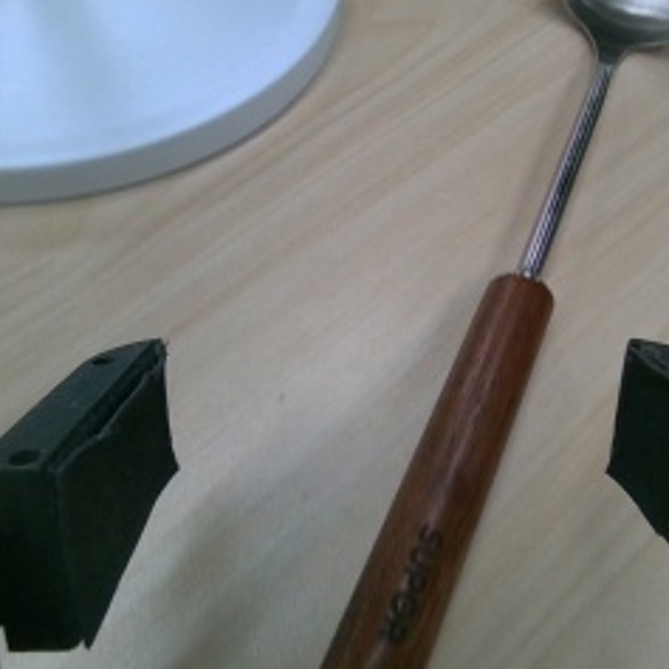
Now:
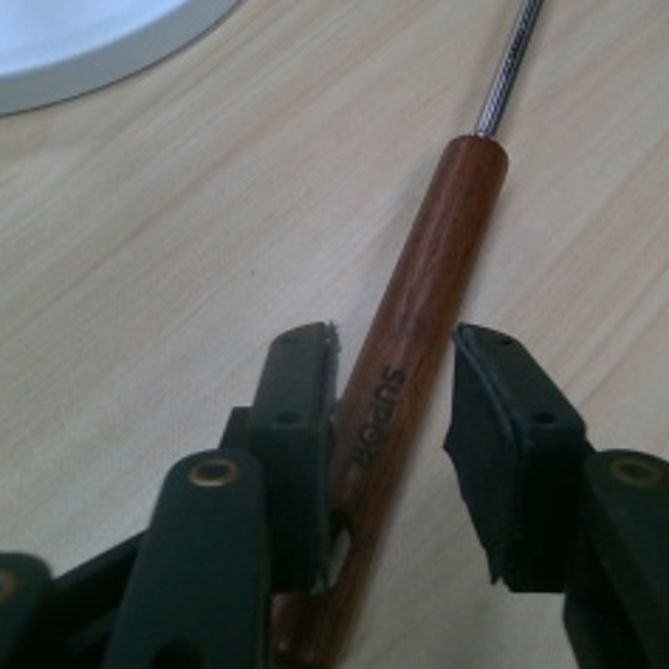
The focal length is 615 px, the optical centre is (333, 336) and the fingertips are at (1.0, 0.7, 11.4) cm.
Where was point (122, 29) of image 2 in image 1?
[173, 128]
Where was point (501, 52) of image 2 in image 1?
[546, 186]
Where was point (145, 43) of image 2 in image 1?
[193, 142]
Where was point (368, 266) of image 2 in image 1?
[404, 399]
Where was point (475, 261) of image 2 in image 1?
[517, 410]
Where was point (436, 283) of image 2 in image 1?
[477, 434]
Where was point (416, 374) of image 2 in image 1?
[455, 536]
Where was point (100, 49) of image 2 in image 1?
[148, 145]
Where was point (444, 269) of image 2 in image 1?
[487, 419]
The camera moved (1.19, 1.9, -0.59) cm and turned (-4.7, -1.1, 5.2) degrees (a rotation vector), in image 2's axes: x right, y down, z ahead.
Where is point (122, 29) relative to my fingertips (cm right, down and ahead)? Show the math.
Match in image 1: (173, 128)
Lens distortion: small
With the camera's turn undone = (173, 128) rotated by (4.7, 1.1, -5.2) degrees = (160, 87)
Disparity in y = 87 − 29 = 58 px
Pixels from centre = 87 − 336 = -249 px
Depth = (focal length × move down − pixels from centre × move ahead) ÷ disparity = (615 × 1.9 − (-249) × (-0.59)) ÷ 58 = (1168.5 − 146.91) ÷ 58 = 1021.59 ÷ 58 = 17.6 cm
Right of the camera = (x − centre x) × depth ÷ focal length = (122 − 333) × 17.6 ÷ 615 = -6.0 cm
Down from the camera = (y − centre y) × depth ÷ focal length = (29 − 336) × 17.6 ÷ 615 = -8.8 cm
From the fingertips = (right, down, depth) − fingertips = (-6.0, -8.8, 17.6) − (1.0, 0.7, 11.4) = (-7.0, -9.5, 6.2) cm
Would closing now pinch that exact spot? no
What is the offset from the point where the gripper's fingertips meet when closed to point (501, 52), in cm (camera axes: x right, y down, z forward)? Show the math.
Match in image 1: (546, 186)
Lens distortion: small
With the camera's turn undone = (546, 186) rotated by (4.7, 1.1, -5.2) degrees = (548, 110)
Disparity in y = 110 − 52 = 58 px
Pixels from centre = 110 − 336 = -226 px
Depth = (focal length × move down − pixels from centre × move ahead) ÷ disparity = (615 × 1.9 − (-226) × (-0.59)) ÷ 58 = (1168.5 − 133.34) ÷ 58 = 1035.16 ÷ 58 = 17.8 cm
Right of the camera = (x − centre x) × depth ÷ focal length = (501 − 333) × 17.8 ÷ 615 = 4.9 cm
Down from the camera = (y − centre y) × depth ÷ focal length = (52 − 336) × 17.8 ÷ 615 = -8.2 cm
From the fingertips = (right, down, depth) − fingertips = (4.9, -8.2, 17.8) − (1.0, 0.7, 11.4) = (3.9, -8.9, 6.4) cm
Would closing now pinch that exact spot? no
